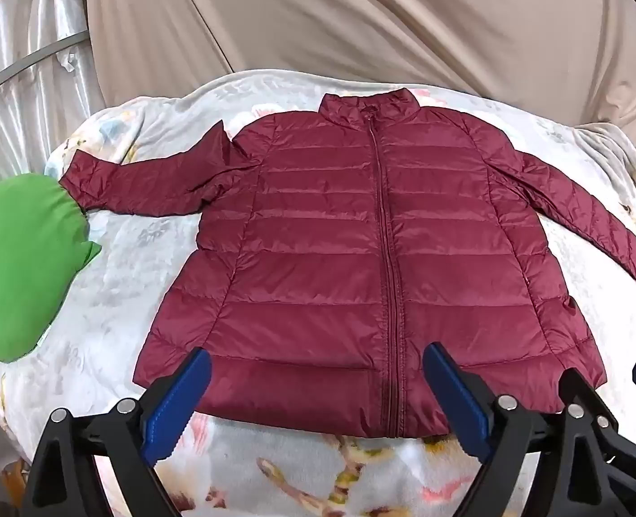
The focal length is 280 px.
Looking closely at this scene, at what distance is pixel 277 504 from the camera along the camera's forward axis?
17.2 centimetres

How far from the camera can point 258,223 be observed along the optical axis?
0.361 m

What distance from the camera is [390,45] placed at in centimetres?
48.4

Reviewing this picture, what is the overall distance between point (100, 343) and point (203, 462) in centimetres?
22.0

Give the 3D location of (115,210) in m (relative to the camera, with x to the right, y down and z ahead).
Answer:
(-0.402, -0.099, 0.439)

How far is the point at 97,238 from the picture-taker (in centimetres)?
40.7

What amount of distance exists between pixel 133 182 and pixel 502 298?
2.177 feet

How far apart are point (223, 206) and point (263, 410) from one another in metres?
0.294

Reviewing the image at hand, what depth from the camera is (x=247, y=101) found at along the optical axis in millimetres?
565

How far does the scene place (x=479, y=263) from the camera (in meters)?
0.291

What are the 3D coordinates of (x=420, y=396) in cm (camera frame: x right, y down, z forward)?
(8.7, 11.5, 20.2)

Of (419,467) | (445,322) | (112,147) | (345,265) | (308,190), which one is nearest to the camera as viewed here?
(419,467)

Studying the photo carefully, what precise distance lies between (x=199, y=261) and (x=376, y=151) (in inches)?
13.24

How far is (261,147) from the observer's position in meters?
0.486

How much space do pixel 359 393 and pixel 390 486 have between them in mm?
98

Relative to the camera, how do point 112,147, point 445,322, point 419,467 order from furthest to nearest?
point 112,147
point 445,322
point 419,467

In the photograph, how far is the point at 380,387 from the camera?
0.213 metres

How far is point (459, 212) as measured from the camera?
0.348 m

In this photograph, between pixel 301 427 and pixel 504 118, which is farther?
pixel 504 118

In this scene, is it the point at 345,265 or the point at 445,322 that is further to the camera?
the point at 345,265

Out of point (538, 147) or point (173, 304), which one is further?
point (538, 147)

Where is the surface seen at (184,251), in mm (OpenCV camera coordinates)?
(-188, -11, 361)

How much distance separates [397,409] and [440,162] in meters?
0.390
